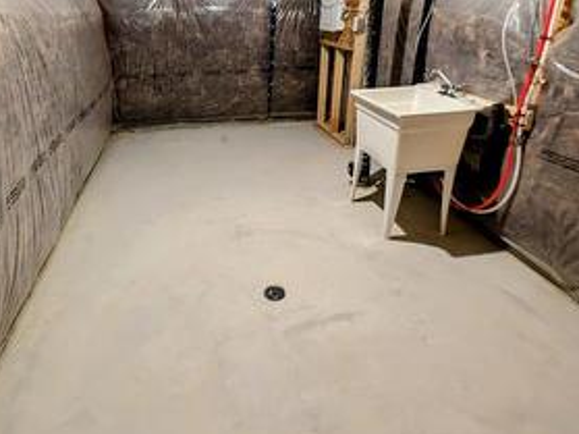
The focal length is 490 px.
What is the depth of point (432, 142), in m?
2.806
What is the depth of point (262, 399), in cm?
196.0
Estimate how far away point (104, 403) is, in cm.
194.6
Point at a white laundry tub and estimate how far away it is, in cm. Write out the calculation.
Pixel: (411, 138)
Edges: (353, 198), (457, 92)
Size in pixels = √((457 − 353)² + (198 − 92)²) = 148 px
True size ≈ 85.0 cm
Distance from the camera = focal length × true size / size in pixels = 490 × 85.0 / 148 = 281.4 cm
